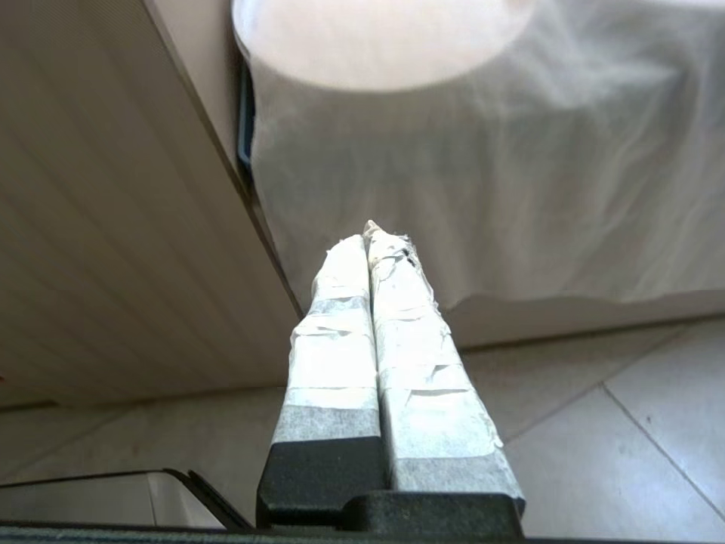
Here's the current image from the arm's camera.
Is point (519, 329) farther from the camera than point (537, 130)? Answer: Yes
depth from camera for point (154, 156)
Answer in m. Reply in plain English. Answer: 0.309 m or so.
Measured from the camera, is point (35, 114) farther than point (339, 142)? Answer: No
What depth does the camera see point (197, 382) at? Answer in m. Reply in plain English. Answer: Its depth is about 0.661 m.
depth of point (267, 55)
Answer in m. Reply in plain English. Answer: Depth: 0.357 m.
